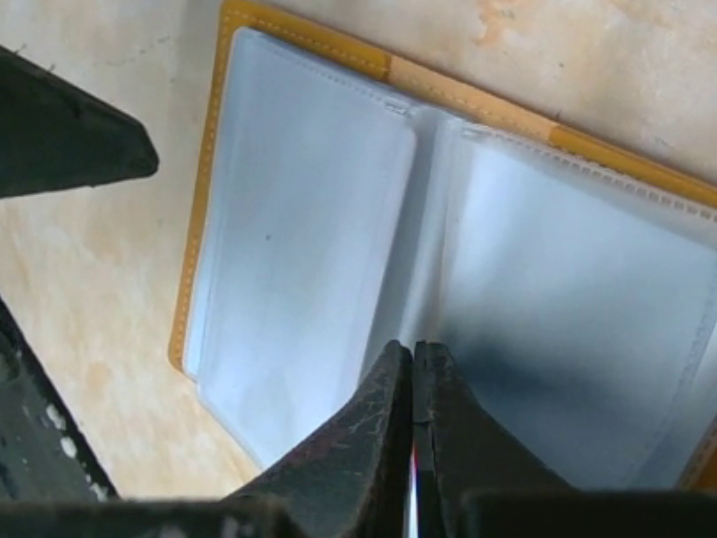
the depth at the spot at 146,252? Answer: ~0.249 m
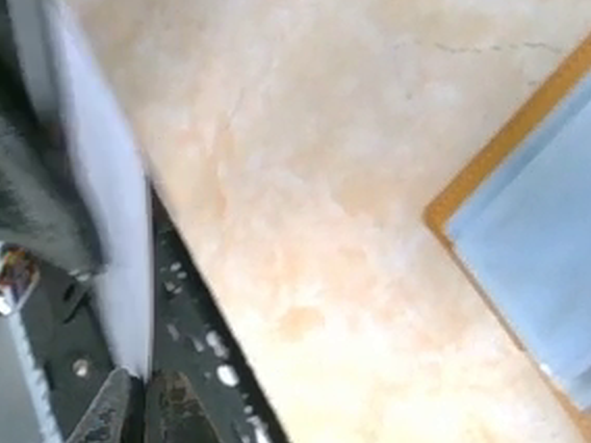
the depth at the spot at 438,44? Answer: ~0.325 m
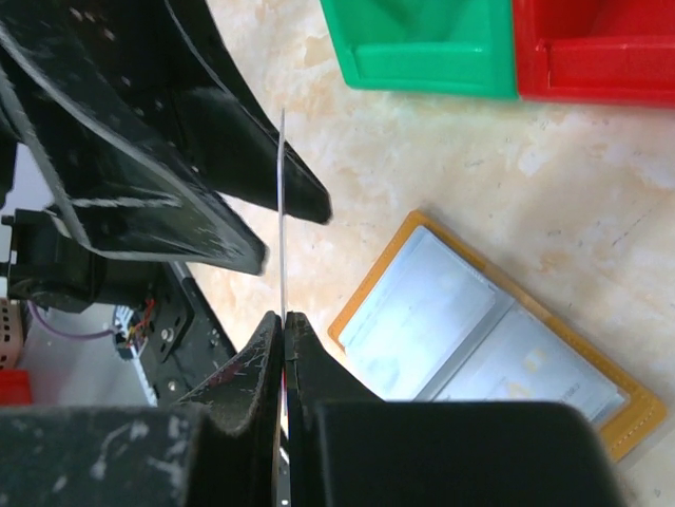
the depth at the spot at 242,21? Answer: ~0.474 m
